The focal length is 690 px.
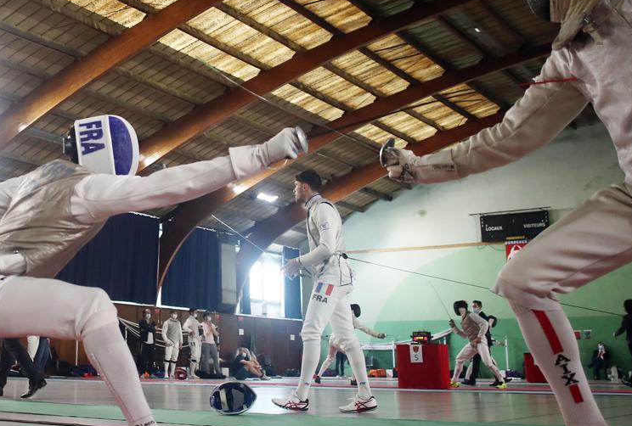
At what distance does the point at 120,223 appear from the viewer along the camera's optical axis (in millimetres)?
17319

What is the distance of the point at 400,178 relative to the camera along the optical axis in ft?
8.07

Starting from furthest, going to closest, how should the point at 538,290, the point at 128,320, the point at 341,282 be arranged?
the point at 128,320 → the point at 341,282 → the point at 538,290

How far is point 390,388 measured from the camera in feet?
32.8

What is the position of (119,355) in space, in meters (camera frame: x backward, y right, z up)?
(-2.32, -0.67, -0.49)

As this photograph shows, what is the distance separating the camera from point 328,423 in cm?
435

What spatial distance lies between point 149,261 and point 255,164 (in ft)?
53.5

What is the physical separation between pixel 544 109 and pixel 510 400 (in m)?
5.52

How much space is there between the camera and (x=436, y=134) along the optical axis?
18200mm

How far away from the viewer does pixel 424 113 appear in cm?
1755

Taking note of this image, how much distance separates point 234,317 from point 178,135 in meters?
7.43

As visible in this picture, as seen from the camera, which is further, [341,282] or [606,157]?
[606,157]

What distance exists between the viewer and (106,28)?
11630 millimetres

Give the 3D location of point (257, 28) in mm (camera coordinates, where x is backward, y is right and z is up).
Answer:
(-12692, -1088, 3435)

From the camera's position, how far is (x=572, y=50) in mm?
2076

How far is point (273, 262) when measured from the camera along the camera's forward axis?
22391mm

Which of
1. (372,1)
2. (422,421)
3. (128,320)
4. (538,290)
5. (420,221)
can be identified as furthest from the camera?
(420,221)

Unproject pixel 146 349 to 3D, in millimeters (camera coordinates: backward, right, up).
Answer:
(-15536, -3881, -3118)

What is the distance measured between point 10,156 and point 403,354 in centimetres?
960

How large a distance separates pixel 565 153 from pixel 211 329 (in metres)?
10.5

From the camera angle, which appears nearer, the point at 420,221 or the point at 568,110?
the point at 568,110

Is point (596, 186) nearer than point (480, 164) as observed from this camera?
No

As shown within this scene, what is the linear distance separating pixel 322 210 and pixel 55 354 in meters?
11.4
